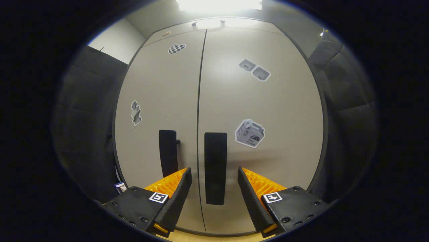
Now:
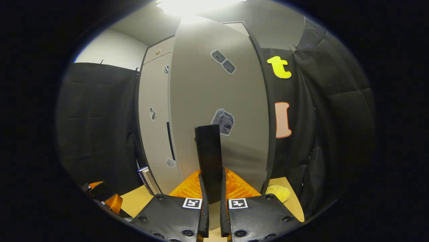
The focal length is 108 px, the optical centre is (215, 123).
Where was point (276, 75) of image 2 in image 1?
hidden
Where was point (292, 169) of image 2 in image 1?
hidden
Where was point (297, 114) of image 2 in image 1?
hidden
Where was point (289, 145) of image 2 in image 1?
hidden
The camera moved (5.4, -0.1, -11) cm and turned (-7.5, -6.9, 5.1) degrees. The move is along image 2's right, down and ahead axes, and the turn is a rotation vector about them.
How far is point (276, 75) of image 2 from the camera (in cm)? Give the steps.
In image 1: hidden, so can't triangulate
Estimated depth ≈ 56.0 cm
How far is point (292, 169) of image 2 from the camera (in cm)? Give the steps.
In image 1: hidden, so can't triangulate
Estimated depth ≈ 60.1 cm
